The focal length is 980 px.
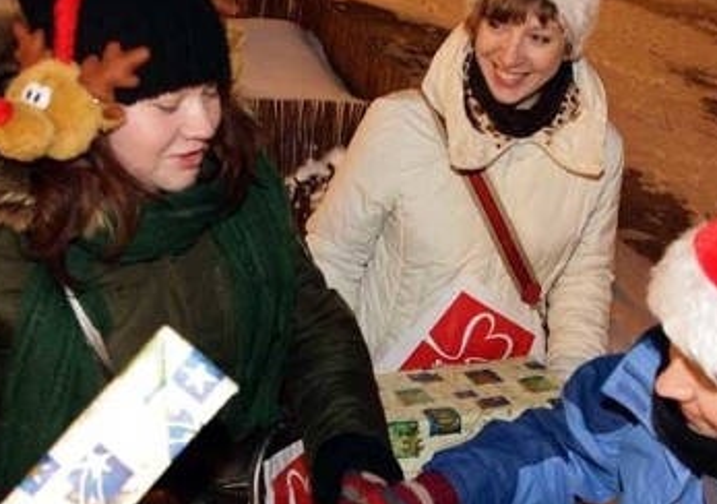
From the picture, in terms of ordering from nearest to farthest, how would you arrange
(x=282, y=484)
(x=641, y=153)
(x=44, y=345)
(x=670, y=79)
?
(x=44, y=345) < (x=282, y=484) < (x=641, y=153) < (x=670, y=79)

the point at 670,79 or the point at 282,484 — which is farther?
the point at 670,79

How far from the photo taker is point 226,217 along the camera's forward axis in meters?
1.86

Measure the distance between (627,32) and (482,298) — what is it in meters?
8.66

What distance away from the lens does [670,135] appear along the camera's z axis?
7792mm

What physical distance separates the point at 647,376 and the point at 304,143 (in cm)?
303

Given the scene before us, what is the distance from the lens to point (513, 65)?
8.53 feet

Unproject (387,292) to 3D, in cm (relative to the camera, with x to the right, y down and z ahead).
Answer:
(8, 12, 278)

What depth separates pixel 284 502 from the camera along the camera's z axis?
1.91m

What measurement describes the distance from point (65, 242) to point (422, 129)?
4.19ft

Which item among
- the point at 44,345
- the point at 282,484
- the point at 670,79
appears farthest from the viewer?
the point at 670,79

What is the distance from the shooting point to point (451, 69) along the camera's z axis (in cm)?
268

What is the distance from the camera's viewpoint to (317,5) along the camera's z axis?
6241 mm

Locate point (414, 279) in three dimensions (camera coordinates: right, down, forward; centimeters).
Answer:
(16, 8, 271)

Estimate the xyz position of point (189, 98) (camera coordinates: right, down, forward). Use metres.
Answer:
(-0.29, -0.26, 1.72)

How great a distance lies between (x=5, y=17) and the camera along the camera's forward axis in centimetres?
169

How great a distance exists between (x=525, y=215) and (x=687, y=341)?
1267 millimetres

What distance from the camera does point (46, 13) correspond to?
5.35ft

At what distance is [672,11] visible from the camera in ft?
38.7

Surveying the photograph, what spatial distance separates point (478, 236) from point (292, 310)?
2.54 feet

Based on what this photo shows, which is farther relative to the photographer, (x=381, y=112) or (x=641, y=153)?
(x=641, y=153)

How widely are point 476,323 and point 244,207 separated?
0.99m

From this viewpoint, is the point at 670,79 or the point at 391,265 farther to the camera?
the point at 670,79
